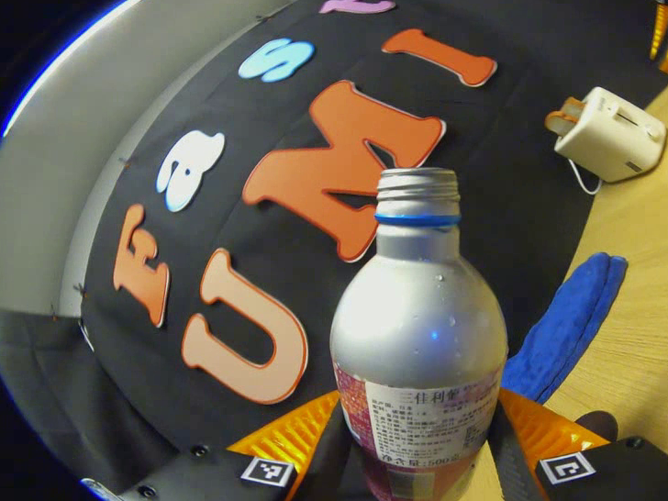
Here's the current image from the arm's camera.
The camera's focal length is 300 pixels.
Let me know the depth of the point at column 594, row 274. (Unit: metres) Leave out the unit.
0.253

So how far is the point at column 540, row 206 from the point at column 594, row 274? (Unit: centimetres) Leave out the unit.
21.1

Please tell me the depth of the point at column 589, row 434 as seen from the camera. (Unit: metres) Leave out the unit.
0.050

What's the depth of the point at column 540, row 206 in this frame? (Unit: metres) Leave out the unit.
0.417

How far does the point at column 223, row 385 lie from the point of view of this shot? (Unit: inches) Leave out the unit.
19.3

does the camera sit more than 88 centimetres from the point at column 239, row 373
nope

